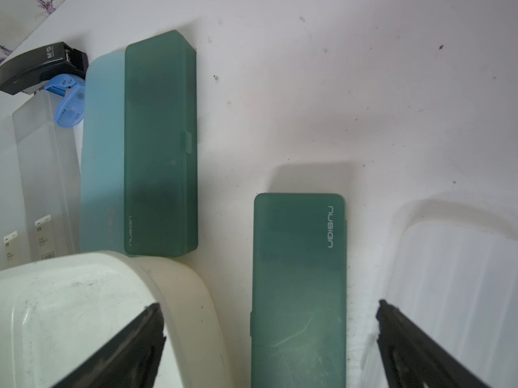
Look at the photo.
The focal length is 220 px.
Input: Compute the depth of the dark green pencil case at (298, 284) in camera coordinates. Round it. Don't use digits.
Output: sixteen centimetres
